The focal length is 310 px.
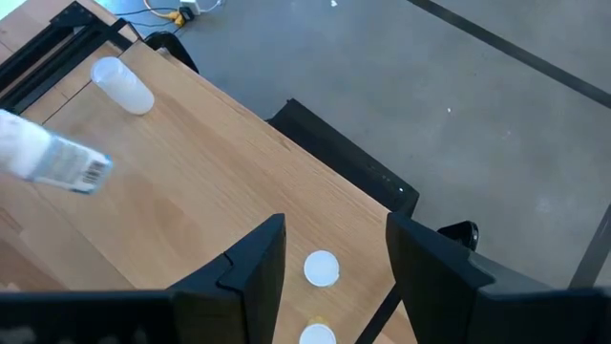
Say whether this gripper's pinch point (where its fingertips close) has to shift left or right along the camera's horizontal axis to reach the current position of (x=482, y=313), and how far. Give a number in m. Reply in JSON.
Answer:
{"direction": "right", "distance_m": 0.022}

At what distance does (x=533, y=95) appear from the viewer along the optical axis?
1.439 meters

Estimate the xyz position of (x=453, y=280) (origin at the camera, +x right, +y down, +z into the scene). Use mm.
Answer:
(30, 23, 66)

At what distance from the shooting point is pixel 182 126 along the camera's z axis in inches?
13.20

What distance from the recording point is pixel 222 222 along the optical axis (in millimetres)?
305

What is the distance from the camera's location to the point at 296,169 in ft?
1.054

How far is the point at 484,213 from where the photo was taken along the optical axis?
4.165 feet

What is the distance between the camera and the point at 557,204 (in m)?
1.280

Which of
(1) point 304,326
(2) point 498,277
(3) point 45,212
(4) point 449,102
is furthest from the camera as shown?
(4) point 449,102

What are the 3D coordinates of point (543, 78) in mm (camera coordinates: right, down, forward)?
(1113, -447, 1466)

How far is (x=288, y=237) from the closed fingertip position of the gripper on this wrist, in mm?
199

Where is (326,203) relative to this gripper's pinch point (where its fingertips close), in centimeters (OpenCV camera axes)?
(0.5, 1.2, 20.1)

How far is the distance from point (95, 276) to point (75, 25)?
17.21 inches

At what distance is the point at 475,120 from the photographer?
1.401 metres

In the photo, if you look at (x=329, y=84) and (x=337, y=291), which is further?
(x=329, y=84)

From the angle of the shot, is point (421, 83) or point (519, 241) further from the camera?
point (421, 83)

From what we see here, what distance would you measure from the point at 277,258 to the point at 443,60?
1659mm

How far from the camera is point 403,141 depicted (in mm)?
1373

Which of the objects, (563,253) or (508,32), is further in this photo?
(508,32)

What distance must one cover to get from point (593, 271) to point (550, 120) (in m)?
0.657

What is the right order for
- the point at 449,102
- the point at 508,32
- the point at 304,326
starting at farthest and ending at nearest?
the point at 508,32 > the point at 449,102 > the point at 304,326

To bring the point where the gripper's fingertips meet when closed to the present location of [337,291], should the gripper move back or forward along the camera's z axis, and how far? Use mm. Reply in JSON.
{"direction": "forward", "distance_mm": 175}

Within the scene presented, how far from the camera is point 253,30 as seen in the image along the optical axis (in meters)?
1.578

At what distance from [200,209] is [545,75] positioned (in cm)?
177.0

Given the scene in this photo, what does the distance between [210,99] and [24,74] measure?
441 mm

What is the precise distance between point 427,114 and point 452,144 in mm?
180

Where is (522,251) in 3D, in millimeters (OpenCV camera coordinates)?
(840, 317, 1218)
